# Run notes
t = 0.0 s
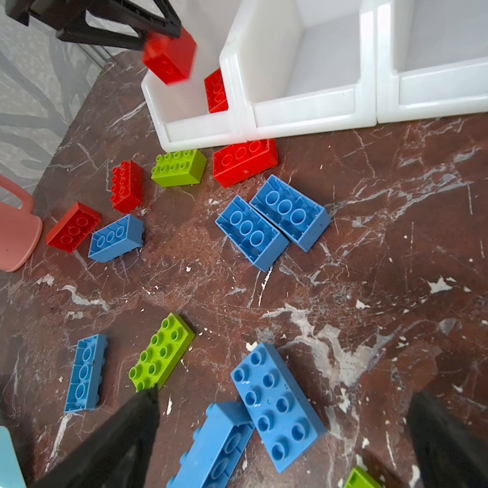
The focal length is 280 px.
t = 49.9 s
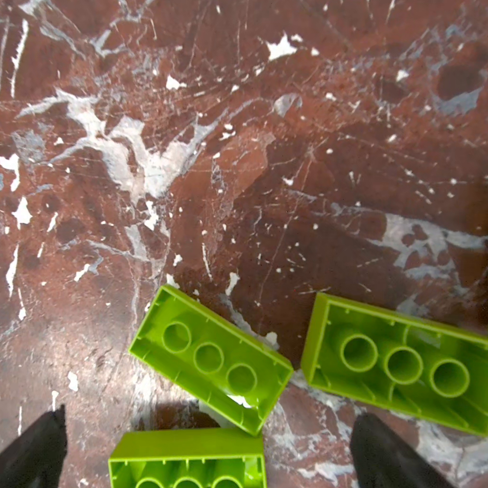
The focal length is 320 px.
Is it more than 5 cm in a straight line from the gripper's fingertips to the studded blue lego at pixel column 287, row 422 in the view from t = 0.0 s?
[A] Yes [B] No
[A] Yes
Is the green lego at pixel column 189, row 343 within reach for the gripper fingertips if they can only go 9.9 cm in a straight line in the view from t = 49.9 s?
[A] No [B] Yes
[B] Yes
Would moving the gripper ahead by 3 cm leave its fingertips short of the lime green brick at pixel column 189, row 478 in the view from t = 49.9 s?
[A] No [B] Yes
[A] No
